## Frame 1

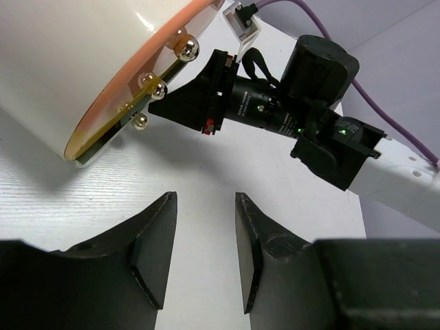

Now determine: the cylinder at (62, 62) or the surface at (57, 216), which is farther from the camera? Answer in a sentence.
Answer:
From the camera's viewpoint, the farther of the cylinder at (62, 62) and the surface at (57, 216) is the surface at (57, 216).
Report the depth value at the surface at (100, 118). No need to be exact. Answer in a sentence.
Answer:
The camera sees the surface at (100, 118) at a depth of 21 cm.
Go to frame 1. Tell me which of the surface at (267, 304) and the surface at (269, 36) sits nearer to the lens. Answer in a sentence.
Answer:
Of the surface at (267, 304) and the surface at (269, 36), the shallower in depth is the surface at (267, 304).
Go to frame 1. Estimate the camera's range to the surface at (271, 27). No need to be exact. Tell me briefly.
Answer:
The surface at (271, 27) sits 70 cm from the camera.
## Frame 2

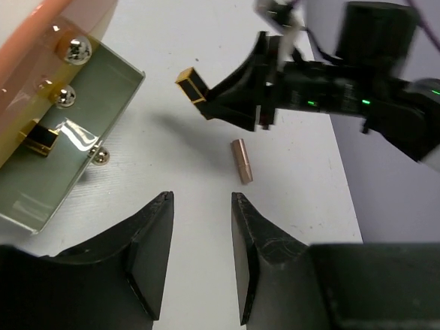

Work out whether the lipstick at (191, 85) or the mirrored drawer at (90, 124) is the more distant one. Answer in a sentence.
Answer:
Of the lipstick at (191, 85) and the mirrored drawer at (90, 124), the camera is farther from the lipstick.
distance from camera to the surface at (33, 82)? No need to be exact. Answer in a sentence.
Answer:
From the lens, the surface at (33, 82) is about 19 cm away.
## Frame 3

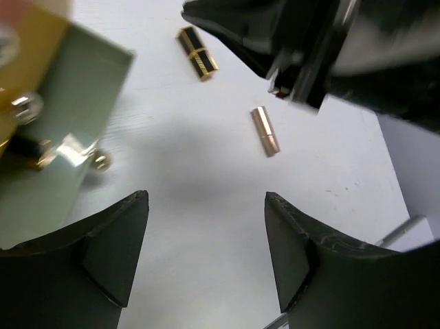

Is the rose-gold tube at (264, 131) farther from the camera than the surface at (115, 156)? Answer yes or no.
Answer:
Yes
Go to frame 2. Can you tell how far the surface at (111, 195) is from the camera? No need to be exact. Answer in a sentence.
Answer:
The camera is separated from the surface at (111, 195) by 40 cm.
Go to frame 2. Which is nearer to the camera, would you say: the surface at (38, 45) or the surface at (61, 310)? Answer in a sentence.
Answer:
Between the surface at (61, 310) and the surface at (38, 45), the nearer to the camera turns out to be the surface at (61, 310).
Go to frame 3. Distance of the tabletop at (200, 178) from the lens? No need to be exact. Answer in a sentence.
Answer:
The z-distance from the camera to the tabletop at (200, 178) is 38 cm.
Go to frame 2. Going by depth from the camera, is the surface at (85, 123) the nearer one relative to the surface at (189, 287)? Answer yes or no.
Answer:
Yes
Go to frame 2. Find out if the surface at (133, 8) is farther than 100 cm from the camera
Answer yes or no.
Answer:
No
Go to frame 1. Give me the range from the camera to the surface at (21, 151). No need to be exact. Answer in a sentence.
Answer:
Along the camera's viewing axis, the surface at (21, 151) is 33 cm out.
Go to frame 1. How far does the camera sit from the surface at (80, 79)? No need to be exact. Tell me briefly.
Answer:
The surface at (80, 79) is at a depth of 17 cm.
